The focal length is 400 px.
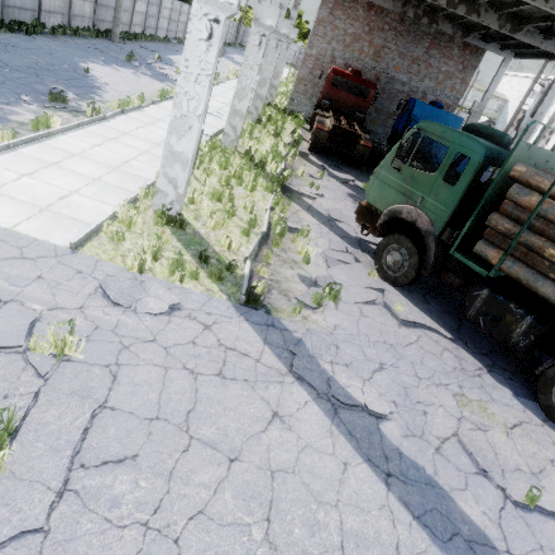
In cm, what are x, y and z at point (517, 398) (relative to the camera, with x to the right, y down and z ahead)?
(448, 224, 750)

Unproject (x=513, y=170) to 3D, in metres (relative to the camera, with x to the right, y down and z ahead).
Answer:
(4.28, -1.95, 7.12)

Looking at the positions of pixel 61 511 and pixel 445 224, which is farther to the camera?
pixel 445 224

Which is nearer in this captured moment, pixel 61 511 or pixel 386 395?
pixel 61 511

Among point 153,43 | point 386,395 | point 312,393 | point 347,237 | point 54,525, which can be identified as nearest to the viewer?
point 54,525

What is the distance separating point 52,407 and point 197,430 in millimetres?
1572

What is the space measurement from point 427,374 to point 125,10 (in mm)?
35831

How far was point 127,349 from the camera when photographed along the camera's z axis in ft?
18.0

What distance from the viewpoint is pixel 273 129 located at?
19574 mm

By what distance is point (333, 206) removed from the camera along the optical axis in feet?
44.0

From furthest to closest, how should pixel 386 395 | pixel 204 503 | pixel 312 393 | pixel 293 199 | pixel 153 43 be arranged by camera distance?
1. pixel 153 43
2. pixel 293 199
3. pixel 386 395
4. pixel 312 393
5. pixel 204 503

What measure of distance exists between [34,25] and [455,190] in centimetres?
2311

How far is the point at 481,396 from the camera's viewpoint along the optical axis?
7.20 m

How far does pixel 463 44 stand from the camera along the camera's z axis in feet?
79.2

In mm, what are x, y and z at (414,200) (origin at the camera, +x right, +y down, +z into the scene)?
(3071, -1744, 8924)

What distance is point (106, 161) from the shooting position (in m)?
10.4

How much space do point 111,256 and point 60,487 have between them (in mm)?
4089

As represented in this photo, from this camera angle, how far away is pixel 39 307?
561 cm

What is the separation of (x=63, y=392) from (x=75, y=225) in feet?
12.6

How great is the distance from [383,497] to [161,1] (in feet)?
145

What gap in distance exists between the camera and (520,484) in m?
5.73

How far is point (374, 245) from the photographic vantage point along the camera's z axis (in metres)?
11.5

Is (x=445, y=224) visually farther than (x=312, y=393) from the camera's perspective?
Yes
